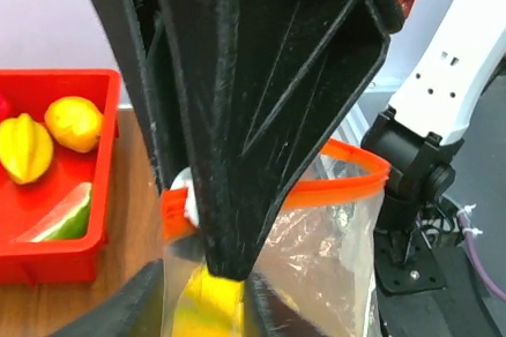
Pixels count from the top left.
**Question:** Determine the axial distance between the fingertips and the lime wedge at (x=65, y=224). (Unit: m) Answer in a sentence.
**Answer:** To be level with the lime wedge at (x=65, y=224), the gripper must still advance 0.198 m.

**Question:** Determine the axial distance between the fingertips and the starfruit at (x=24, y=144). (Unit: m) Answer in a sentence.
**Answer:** To be level with the starfruit at (x=24, y=144), the gripper must still advance 0.308 m.

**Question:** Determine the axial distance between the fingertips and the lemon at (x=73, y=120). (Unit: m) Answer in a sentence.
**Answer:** To be level with the lemon at (x=73, y=120), the gripper must still advance 0.350 m.

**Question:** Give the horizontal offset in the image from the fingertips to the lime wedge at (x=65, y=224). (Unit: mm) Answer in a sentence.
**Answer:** The arm's lateral step to align the jaws with the lime wedge at (x=65, y=224) is 151 mm to the left.

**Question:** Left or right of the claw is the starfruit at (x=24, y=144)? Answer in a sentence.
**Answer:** To grasp the starfruit at (x=24, y=144), the jaws have to slide left.

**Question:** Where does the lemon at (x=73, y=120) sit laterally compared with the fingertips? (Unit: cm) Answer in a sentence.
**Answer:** Centering the tool tip on the lemon at (x=73, y=120) calls for a sideways translation of 17.5 cm to the left.

